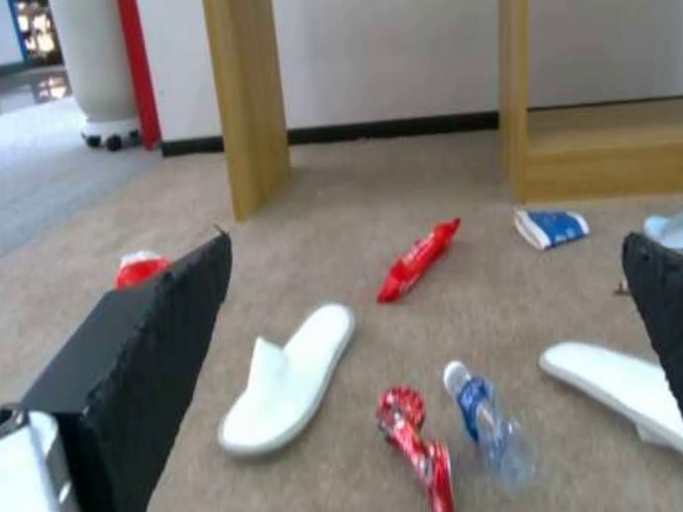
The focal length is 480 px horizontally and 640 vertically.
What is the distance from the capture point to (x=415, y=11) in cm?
162.7

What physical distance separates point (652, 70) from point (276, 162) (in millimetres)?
1257

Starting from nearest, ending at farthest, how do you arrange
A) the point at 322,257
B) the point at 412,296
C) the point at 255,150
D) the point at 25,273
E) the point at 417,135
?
the point at 412,296
the point at 322,257
the point at 25,273
the point at 255,150
the point at 417,135

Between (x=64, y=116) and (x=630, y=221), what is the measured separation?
3460 millimetres

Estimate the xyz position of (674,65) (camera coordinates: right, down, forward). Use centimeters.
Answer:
(110.7, -47.5, 147.2)

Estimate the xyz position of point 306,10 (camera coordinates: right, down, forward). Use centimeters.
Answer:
(-12.1, -65.1, 170.5)

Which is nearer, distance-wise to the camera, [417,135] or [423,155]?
[423,155]

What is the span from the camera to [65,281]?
1069 millimetres

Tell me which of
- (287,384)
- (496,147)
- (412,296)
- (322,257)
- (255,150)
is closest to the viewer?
(287,384)

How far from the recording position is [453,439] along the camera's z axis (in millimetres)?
539

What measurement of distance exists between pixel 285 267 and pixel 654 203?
79.3cm

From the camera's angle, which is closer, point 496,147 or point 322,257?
point 322,257

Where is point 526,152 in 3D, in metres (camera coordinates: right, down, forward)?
(0.416, -0.174, 1.036)

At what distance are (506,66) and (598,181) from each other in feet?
1.056

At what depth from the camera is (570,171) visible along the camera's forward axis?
1023mm

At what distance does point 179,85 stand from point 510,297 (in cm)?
149.5

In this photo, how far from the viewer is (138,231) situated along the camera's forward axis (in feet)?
4.162

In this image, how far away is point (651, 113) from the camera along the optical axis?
3.900 ft

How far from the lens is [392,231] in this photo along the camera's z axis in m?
1.042

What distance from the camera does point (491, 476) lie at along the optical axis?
18.97 inches

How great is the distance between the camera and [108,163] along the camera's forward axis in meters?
1.998

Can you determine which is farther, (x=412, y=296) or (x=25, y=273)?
(x=25, y=273)

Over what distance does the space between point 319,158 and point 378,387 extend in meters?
1.085
